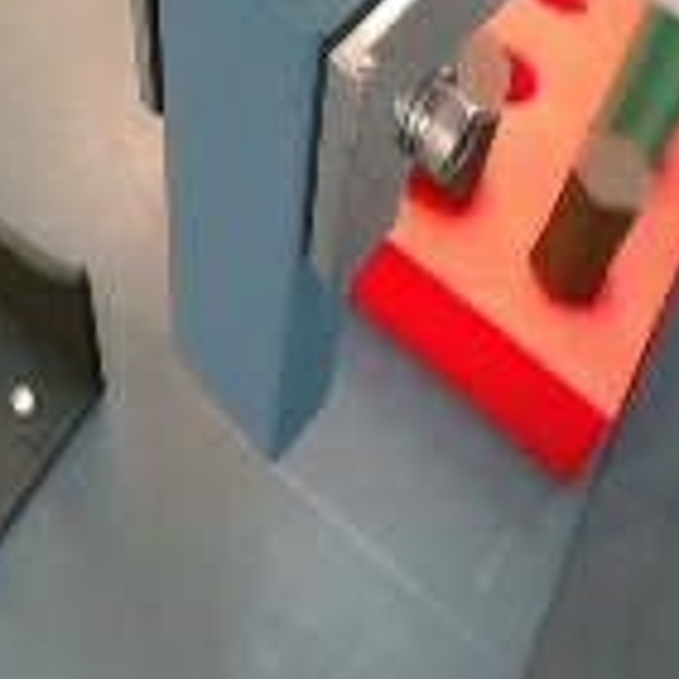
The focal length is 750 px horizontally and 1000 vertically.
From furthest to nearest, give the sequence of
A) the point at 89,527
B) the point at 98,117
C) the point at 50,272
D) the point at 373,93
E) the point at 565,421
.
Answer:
the point at 98,117 > the point at 565,421 > the point at 89,527 > the point at 50,272 > the point at 373,93

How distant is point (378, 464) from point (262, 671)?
0.091 metres

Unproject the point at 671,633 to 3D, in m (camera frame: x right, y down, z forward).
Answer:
(0.122, 0.082, 0.305)

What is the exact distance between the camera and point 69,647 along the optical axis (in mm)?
305

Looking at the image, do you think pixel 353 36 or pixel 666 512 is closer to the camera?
pixel 353 36

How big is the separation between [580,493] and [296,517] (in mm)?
135

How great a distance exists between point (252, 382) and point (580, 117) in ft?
0.950

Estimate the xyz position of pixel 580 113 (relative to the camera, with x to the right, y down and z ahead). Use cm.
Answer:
(12.4, -8.9, 40.9)

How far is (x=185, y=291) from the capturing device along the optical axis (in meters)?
0.175

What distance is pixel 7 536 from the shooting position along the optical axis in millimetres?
318

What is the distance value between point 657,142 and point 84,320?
27.3cm

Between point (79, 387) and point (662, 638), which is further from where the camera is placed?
point (79, 387)

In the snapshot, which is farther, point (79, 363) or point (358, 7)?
point (79, 363)

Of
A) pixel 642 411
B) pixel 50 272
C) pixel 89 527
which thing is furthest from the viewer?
pixel 642 411

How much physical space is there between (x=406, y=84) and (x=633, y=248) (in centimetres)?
28.9

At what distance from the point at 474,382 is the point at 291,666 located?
0.438 ft

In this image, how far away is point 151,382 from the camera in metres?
0.360

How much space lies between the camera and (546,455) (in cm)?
37.1

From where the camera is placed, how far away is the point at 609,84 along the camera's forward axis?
0.422m

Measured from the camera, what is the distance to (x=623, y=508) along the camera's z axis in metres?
0.353

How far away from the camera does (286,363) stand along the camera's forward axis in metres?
0.163

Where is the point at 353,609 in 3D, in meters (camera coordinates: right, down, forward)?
(0.005, 0.087, 0.334)

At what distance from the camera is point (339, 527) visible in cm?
34.7
